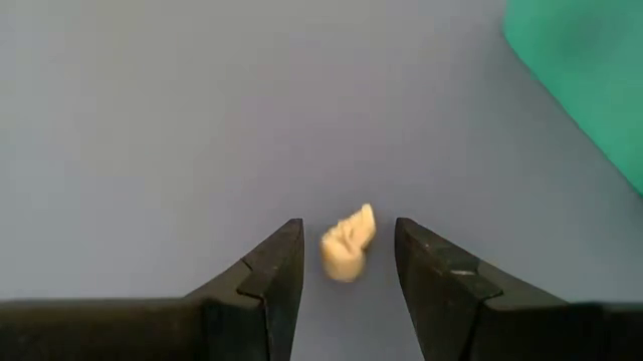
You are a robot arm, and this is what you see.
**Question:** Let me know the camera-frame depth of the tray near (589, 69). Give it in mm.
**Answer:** About 99 mm.

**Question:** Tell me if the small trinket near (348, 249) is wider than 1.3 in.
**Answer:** No.

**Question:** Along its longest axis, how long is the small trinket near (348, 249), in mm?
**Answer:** Somewhere around 23 mm.

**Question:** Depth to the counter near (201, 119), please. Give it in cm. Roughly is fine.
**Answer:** Its depth is about 13 cm.

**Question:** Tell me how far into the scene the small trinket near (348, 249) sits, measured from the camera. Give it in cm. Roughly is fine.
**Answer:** It's about 11 cm away.

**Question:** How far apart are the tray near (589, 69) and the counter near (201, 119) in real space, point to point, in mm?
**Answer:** My estimate is 133 mm.

